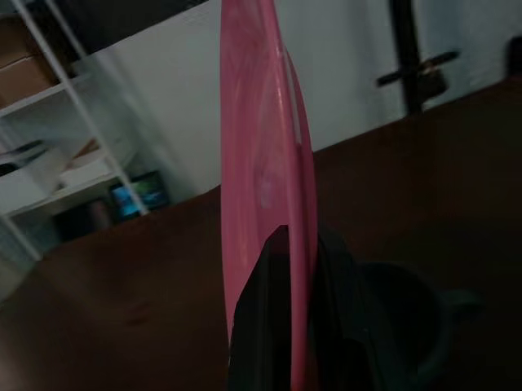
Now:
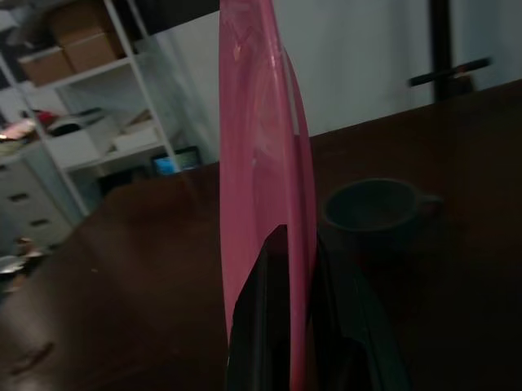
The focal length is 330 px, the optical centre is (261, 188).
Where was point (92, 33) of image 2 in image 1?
[16, 59]
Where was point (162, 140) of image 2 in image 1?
[115, 171]
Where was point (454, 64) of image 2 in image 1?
[422, 58]
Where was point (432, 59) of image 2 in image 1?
[398, 56]
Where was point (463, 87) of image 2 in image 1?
[434, 83]
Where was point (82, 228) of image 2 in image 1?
[8, 311]
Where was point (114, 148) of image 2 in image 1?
[61, 186]
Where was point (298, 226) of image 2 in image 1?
on the gripper
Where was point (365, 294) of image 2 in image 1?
on the gripper
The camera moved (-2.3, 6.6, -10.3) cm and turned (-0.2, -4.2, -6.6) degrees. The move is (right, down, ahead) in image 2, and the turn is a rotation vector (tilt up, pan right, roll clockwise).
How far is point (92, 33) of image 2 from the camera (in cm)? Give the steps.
Match in image 1: (16, 59)
Lens distortion: small
Without the rotation = (16, 59) rotated by (0.2, 4.2, 6.6) degrees = (67, 39)
Shift in x = 67 - 92 = -25 px
Pixels from centre = 67 - 261 = -194 px
Depth = (focal length * move right - pixels from centre * move ahead) / shift = (330 * (-2.3) - (-194) * (-10.3)) / (-25) = (-759 - 1998.2) / (-25) = -2757.2 / (-25) = 110.3 cm
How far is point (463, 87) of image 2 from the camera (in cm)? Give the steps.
Match in image 1: (434, 83)
Lens distortion: small
Without the rotation = (434, 83) rotated by (0.2, 4.2, 6.6) degrees = (478, 100)
Shift in x = 478 - 463 = 15 px
Pixels from centre = 478 - 261 = 217 px
Depth = (focal length * move right - pixels from centre * move ahead) / shift = (330 * (-2.3) - 217 * (-10.3)) / 15 = (-759 - (-2235.1)) / 15 = 1476.1 / 15 = 98.4 cm
